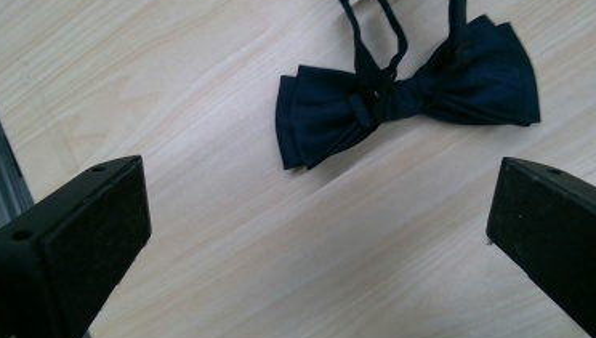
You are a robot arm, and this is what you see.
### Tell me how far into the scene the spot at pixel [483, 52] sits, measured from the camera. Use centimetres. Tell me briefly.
The camera sees the spot at pixel [483, 52] at a depth of 15cm.

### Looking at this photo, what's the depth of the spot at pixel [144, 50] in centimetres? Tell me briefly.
Looking through the camera, the spot at pixel [144, 50] is about 20cm away.

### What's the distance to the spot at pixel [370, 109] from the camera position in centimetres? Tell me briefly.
The estimated depth of the spot at pixel [370, 109] from the camera is 15cm.

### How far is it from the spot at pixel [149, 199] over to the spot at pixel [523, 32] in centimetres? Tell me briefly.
Straight-line distance, the spot at pixel [149, 199] to the spot at pixel [523, 32]: 20cm.

